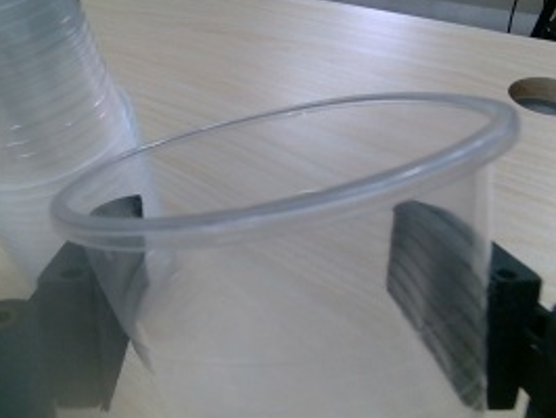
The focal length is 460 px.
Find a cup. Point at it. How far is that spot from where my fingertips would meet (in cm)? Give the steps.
Where the fingertips would meet: at (264, 237), depth ≈ 11.2 cm
Cup: at (289, 360), depth ≈ 6.7 cm
Ahead = object depth − fingertip depth = 6.7 − 11.2 = -4.5 cm
Right of the fingertips ≈ 0.0 cm
Down from the fingertips ≈ 1.5 cm
Total distance = √(ahead² + right² + down²) = √((-4.5)² + 0.0² + 1.5²) = 4.7 cm
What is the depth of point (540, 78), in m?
0.330
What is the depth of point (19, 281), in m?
0.240
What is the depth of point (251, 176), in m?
0.165
